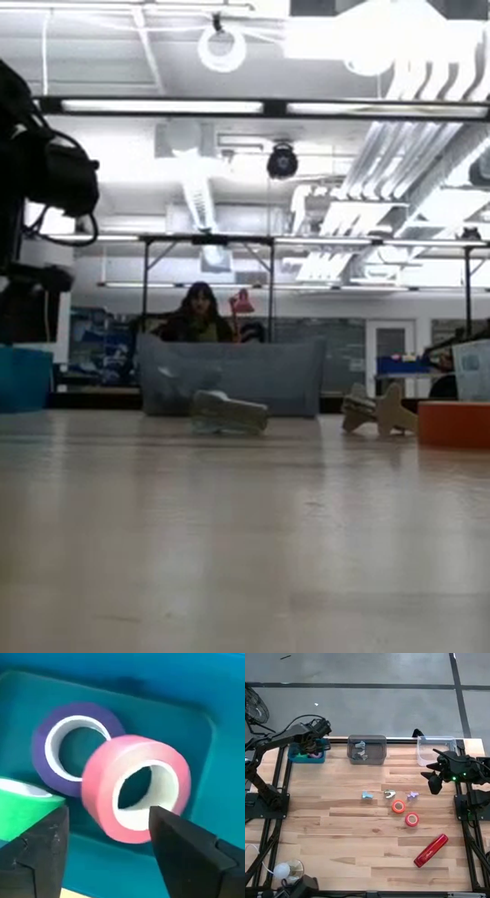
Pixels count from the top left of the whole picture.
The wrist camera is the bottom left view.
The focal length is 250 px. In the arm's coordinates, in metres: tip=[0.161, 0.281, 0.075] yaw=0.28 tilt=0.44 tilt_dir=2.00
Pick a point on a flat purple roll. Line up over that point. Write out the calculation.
Flat purple roll: pixel (69, 738)
Going straight down, the gripper lands at: (108, 818)
Error right in the picture ~ -0.028 m
Error up in the picture ~ 0.055 m
Picture right, in the arm's axes = (cos(yaw), sin(yaw)) = (cos(0.28), sin(0.28)) = (0.961, 0.276)
Picture up, in the arm's axes = (-sin(yaw), cos(yaw)) = (-0.276, 0.961)
Move = error right * picture right + error up * picture up = -0.028 * (0.961, 0.276) + 0.055 * (-0.276, 0.961) = (-0.042, 0.045) m
Goal = tip + move = (0.161, 0.281) + (-0.042, 0.045) = (0.119, 0.326) m
Length of the move = sqrt((-0.042)**2 + 0.045**2) = 0.062 m
Lined up to begin with (within 0.02 m)? 0.062 >= 0.02, so no
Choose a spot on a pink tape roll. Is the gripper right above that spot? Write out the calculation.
Pink tape roll: pixel (134, 791)
Going straight down, the gripper lands at: (108, 818)
Error right in the picture ~ 0.019 m
Error up in the picture ~ 0.015 m
Picture right, in the arm's axes = (cos(yaw), sin(yaw)) = (cos(0.28), sin(0.28)) = (0.961, 0.276)
Picture up, in the arm's axes = (-sin(yaw), cos(yaw)) = (-0.276, 0.961)
Move = error right * picture right + error up * picture up = 0.019 * (0.961, 0.276) + 0.015 * (-0.276, 0.961) = (0.014, 0.020) m
Goal = tip + move = (0.161, 0.281) + (0.014, 0.020) = (0.175, 0.301) m
Length of the move = sqrt(0.014**2 + 0.020**2) = 0.024 m
Lined up (within 0.02 m)? 0.024 >= 0.02, so no
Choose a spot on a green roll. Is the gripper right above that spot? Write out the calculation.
Green roll: pixel (1, 806)
Going straight down, the gripper lands at: (108, 818)
Error right in the picture ~ -0.058 m
Error up in the picture ~ 0.006 m
Picture right, in the arm's axes = (cos(yaw), sin(yaw)) = (cos(0.28), sin(0.28)) = (0.961, 0.276)
Picture up, in the arm's axes = (-sin(yaw), cos(yaw)) = (-0.276, 0.961)
Move = error right * picture right + error up * picture up = -0.058 * (0.961, 0.276) + 0.006 * (-0.276, 0.961) = (-0.057, -0.010) m
Goal = tip + move = (0.161, 0.281) + (-0.057, -0.010) = (0.104, 0.271) m
Length of the move = sqrt((-0.057)**2 + (-0.010)**2) = 0.058 m
Lined up (within 0.02 m)? 0.058 >= 0.02, so no
